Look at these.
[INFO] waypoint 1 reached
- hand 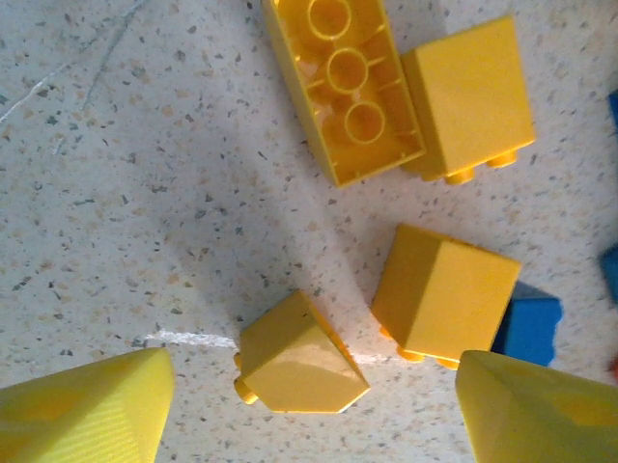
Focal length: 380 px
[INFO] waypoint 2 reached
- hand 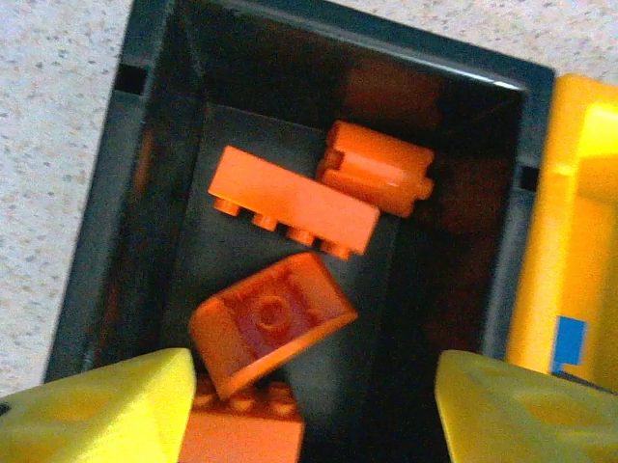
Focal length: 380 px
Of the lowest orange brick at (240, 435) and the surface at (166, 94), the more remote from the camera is the lowest orange brick at (240, 435).
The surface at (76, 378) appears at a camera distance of 7 centimeters.
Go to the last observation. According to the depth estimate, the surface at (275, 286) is 16 centimeters from the camera.
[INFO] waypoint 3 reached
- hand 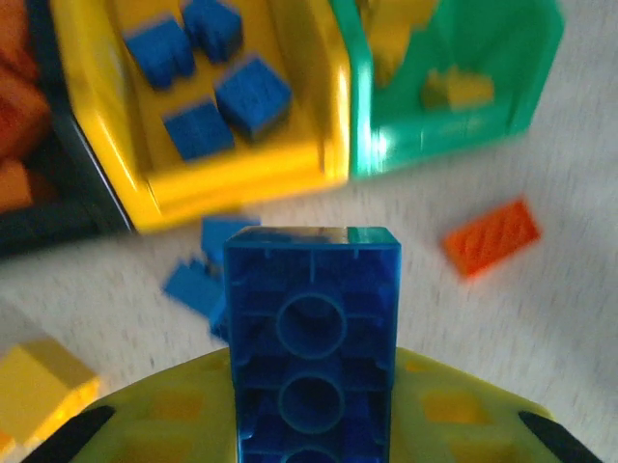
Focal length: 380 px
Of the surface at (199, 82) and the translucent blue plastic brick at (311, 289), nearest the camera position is the translucent blue plastic brick at (311, 289).
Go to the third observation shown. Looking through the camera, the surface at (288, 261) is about 7 centimeters away.
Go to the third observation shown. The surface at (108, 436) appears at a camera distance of 6 centimeters.
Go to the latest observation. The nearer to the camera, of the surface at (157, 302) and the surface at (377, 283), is the surface at (377, 283).
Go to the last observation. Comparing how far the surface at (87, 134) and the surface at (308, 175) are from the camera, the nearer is the surface at (87, 134).
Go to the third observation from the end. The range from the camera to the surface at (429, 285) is 12 centimeters.
